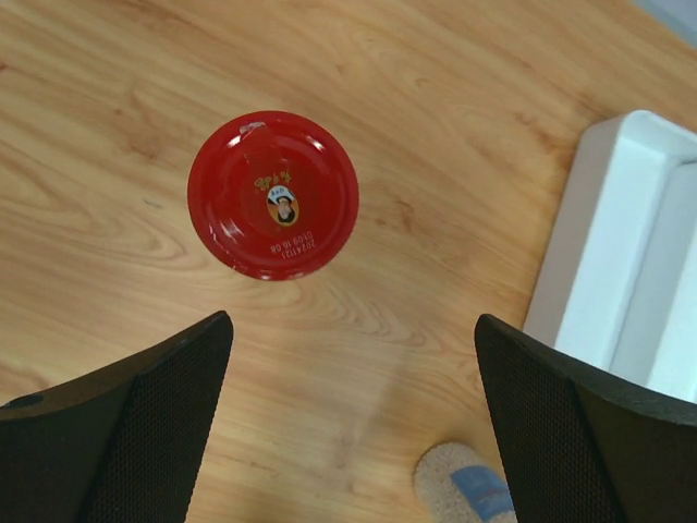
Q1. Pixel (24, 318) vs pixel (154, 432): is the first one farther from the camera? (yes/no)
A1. Yes

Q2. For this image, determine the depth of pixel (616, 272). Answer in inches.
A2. ~14.0 in

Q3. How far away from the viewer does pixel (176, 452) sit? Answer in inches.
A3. ~4.1 in

